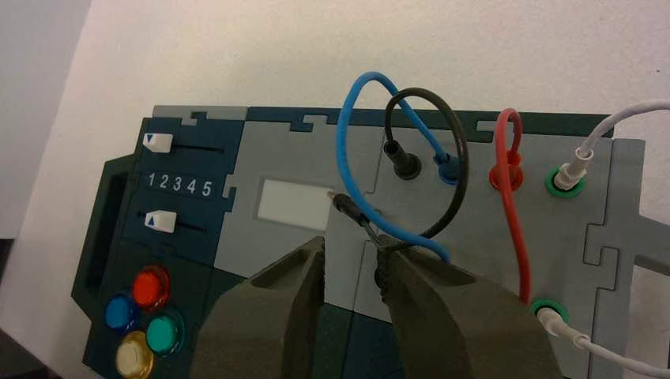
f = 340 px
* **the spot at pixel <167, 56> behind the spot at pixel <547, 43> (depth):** 18.5 centimetres
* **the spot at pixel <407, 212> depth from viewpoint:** 17.1 centimetres
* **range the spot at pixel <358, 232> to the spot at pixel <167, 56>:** 37.8 centimetres
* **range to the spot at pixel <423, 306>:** 8.8 centimetres
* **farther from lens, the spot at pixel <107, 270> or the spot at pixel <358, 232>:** the spot at pixel <107, 270>
